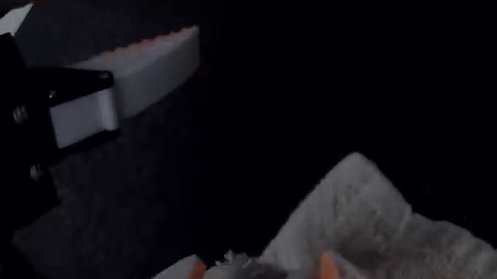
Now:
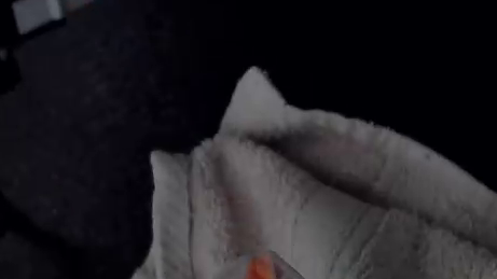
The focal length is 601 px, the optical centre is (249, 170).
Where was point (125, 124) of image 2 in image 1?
[153, 188]
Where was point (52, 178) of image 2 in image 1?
[64, 233]
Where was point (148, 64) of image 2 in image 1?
[181, 120]
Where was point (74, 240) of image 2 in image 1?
out of view
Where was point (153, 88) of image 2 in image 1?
[187, 151]
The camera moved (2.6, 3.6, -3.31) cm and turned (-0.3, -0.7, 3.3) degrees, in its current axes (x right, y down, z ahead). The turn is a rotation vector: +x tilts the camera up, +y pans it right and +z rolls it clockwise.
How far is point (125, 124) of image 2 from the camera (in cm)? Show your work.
Same point in image 1: (153, 188)
Lens distortion: small
With the camera's turn undone = (153, 188) rotated by (0.3, 0.7, -3.3) degrees = (162, 190)
Parallax in y = 190 - 124 = 66 px
Pixels from centre = 190 - 170 = 20 px
Depth = (focal length * move down - pixels from centre * move ahead) / parallax = (601 * 3.6 - 20 * (-3.31)) / 66 = (2163.6 - (-66.2)) / 66 = 2229.8 / 66 = 33.8 cm
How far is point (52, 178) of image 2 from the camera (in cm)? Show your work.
Same point in image 1: (64, 233)
Lens distortion: too large to triangulate
Estimated depth: about 36.8 cm
